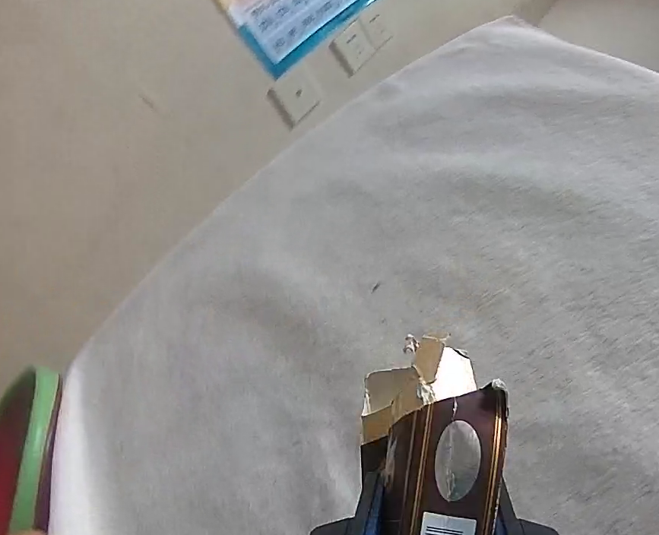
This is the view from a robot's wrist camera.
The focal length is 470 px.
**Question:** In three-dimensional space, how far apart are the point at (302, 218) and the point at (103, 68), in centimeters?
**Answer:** 49 cm.

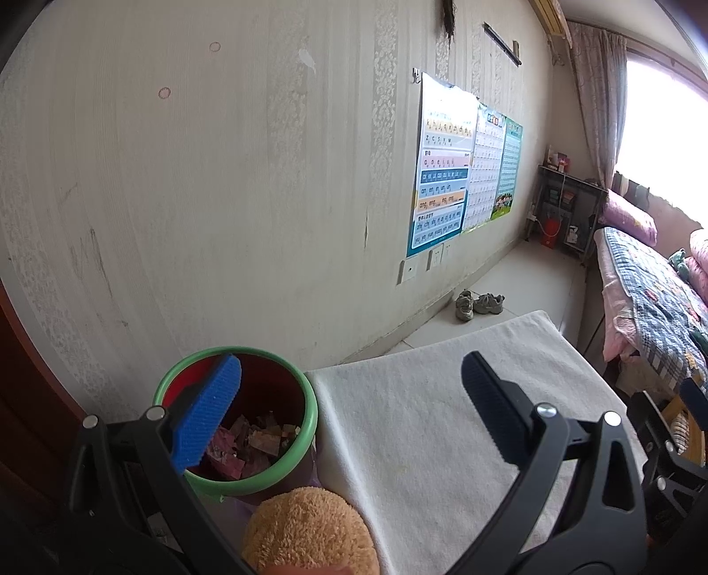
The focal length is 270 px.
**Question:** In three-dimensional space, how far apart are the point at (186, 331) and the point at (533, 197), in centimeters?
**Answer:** 266 cm.

